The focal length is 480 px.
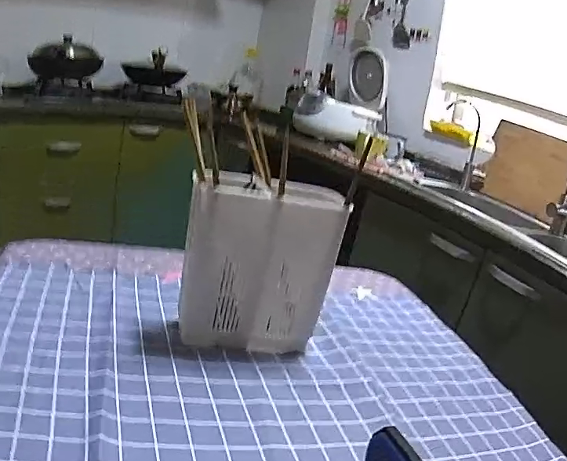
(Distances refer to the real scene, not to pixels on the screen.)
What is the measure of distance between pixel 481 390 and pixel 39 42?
7.271 feet

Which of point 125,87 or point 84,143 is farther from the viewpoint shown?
point 125,87

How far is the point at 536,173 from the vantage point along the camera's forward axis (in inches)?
56.03

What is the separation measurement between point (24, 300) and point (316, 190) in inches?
12.96

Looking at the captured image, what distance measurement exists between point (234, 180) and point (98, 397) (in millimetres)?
241

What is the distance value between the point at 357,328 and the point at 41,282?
15.04 inches

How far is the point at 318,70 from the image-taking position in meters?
2.278

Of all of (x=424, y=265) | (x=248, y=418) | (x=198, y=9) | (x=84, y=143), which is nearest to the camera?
(x=248, y=418)

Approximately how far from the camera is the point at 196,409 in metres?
0.367

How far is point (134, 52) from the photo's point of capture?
7.253ft

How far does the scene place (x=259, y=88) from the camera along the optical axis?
8.405 feet

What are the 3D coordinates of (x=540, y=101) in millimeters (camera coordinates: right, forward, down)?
(914, 1472, -464)

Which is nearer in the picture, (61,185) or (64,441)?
(64,441)

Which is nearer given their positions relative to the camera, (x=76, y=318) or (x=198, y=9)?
(x=76, y=318)

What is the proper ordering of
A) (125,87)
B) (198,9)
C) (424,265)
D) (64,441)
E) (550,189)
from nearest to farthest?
(64,441), (424,265), (550,189), (125,87), (198,9)

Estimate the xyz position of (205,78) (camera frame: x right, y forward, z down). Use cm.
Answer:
(-38.0, 247.3, -81.5)

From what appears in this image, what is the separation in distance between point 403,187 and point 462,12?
3.200ft

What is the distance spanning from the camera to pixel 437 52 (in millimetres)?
1760

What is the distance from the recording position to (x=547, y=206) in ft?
4.000

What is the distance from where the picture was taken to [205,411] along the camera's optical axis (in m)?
0.368

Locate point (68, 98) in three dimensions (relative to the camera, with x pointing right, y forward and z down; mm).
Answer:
(-811, 1718, -545)

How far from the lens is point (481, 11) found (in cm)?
161.3

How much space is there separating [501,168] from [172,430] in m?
1.485
